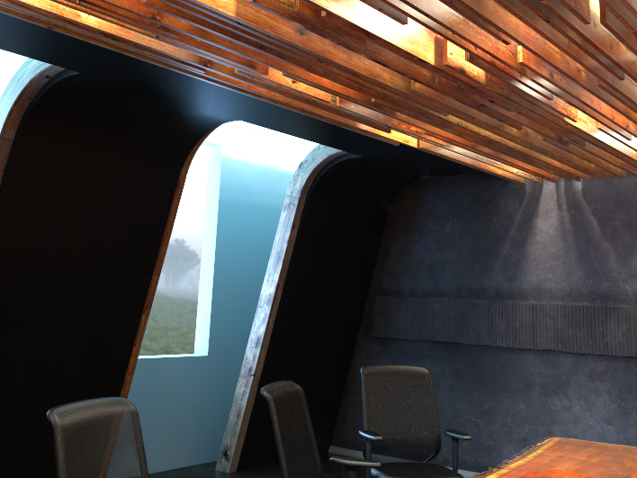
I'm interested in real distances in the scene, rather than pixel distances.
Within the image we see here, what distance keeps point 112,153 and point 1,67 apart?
1485 mm

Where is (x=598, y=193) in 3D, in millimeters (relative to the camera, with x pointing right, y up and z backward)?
(2739, 453, -7793)

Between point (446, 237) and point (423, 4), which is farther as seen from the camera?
point (446, 237)

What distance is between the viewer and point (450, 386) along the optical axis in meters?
8.62

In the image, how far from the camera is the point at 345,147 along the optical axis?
7.16 metres

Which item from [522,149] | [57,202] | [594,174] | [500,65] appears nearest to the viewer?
[500,65]

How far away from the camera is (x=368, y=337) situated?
30.4 feet

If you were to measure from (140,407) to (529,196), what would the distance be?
437 centimetres

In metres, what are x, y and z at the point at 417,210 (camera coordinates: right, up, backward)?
(1.11, 0.33, -8.99)

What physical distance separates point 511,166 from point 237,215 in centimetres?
322

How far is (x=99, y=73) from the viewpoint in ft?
16.3

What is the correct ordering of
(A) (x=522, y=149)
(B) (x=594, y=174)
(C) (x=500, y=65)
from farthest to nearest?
(B) (x=594, y=174)
(A) (x=522, y=149)
(C) (x=500, y=65)

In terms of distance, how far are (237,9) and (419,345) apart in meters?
5.98

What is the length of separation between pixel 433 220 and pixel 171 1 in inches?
232

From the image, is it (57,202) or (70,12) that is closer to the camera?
(70,12)

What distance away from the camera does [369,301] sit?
9276 millimetres

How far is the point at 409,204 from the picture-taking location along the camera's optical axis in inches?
356

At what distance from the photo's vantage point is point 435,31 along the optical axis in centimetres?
355

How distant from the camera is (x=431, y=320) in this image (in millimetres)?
8767

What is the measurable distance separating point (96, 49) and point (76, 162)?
150 cm

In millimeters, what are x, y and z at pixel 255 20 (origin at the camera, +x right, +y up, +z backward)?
(-296, 1012, -3571)

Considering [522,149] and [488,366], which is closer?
[522,149]

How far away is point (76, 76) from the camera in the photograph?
507cm
